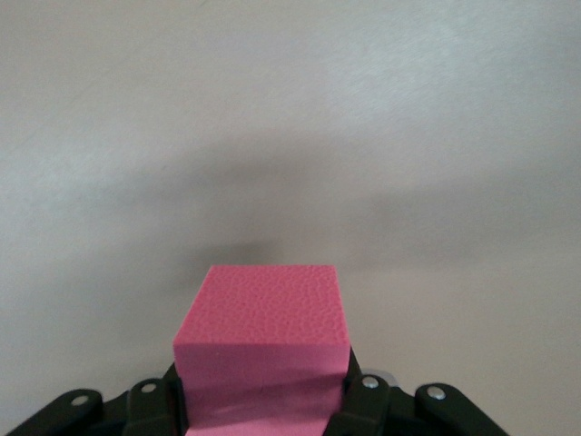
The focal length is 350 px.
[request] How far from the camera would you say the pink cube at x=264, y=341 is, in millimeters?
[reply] The depth is 116 mm.
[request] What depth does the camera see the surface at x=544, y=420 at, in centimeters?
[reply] The depth is 32.0 cm.
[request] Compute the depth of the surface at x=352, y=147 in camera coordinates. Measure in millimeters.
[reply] I'd say 263 mm.
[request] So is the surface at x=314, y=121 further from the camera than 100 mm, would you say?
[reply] yes
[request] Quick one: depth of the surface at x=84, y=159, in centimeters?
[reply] About 27.8 cm from the camera.
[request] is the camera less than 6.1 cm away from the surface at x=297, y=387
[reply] no
